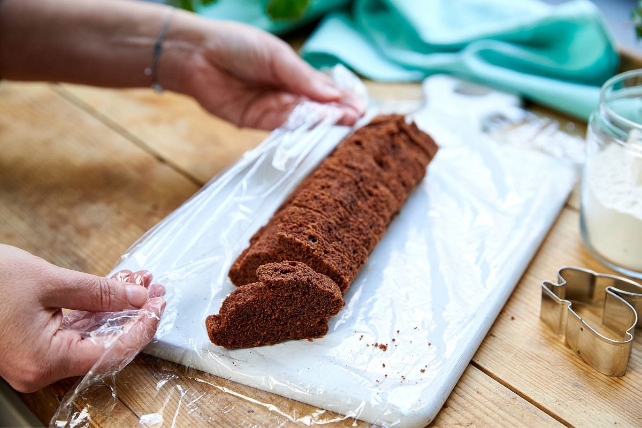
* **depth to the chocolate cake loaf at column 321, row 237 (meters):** 0.510
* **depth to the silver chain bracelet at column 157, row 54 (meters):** 0.646
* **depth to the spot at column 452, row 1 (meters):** 0.749
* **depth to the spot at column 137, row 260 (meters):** 0.524
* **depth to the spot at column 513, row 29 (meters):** 0.701
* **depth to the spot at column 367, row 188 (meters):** 0.554
